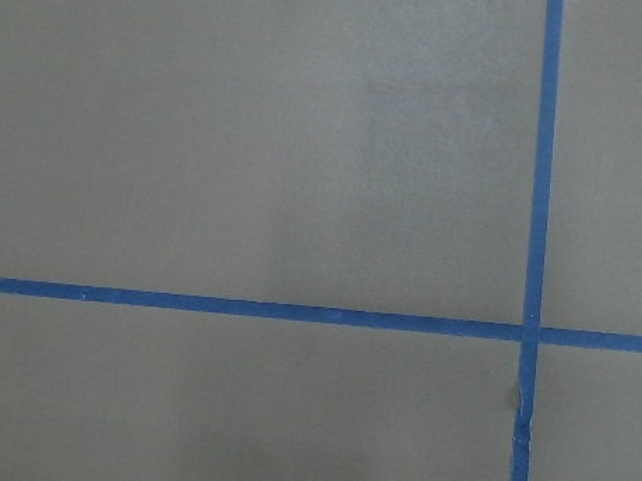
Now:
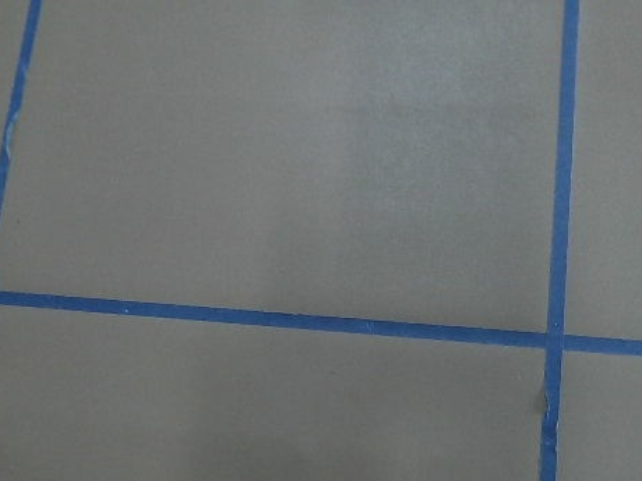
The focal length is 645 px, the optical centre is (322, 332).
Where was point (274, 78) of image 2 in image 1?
[242, 52]
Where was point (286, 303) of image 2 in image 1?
[252, 290]
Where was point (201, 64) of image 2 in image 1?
[166, 36]
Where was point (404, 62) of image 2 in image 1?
[379, 36]
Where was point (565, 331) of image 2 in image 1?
[542, 323]
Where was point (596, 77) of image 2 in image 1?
[581, 55]
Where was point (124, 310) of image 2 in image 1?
[82, 295]
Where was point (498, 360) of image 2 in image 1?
[472, 353]
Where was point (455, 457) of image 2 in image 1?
[424, 454]
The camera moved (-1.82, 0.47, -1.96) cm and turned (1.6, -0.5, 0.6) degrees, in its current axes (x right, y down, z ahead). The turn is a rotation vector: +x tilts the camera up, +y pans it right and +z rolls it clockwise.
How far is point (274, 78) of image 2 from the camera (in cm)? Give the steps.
Match in image 1: (242, 52)
Lens distortion: small
Without the rotation = (242, 52) rotated by (-1.6, 0.5, -0.6) degrees = (246, 74)
Shift in x = 246 - 274 = -28 px
Pixels from centre = 246 - 322 = -76 px
Depth = (focal length · move right - pixels from centre · move ahead) / shift = (645 · (-1.82) - (-76) · (-1.96)) / (-28) = (-1173.9 - 148.96) / (-28) = -1322.86 / (-28) = 47.2 cm
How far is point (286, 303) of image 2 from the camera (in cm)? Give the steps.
Match in image 1: (252, 290)
Lens distortion: small
Without the rotation = (252, 290) rotated by (-1.6, 0.5, -0.6) degrees = (257, 309)
Shift in x = 257 - 286 = -29 px
Pixels from centre = 257 - 322 = -65 px
Depth = (focal length · move right - pixels from centre · move ahead) / shift = (645 · (-1.82) - (-65) · (-1.96)) / (-29) = (-1173.9 - 127.4) / (-29) = -1301.3 / (-29) = 44.9 cm
